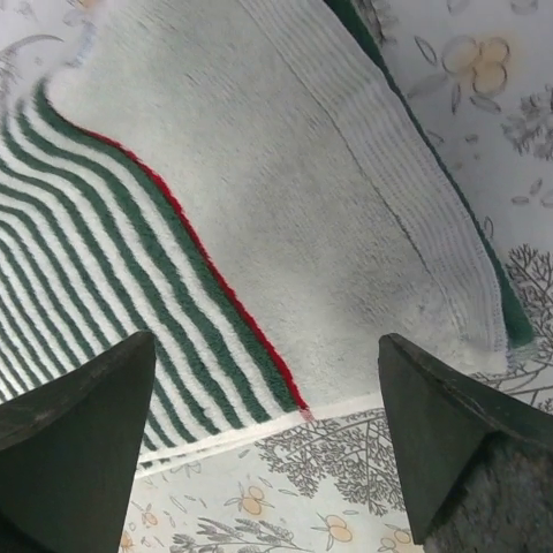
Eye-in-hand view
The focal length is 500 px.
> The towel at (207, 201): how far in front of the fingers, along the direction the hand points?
about 54 mm
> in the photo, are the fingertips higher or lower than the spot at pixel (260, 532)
higher
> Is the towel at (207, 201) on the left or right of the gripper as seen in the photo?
left
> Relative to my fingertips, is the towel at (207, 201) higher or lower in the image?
higher
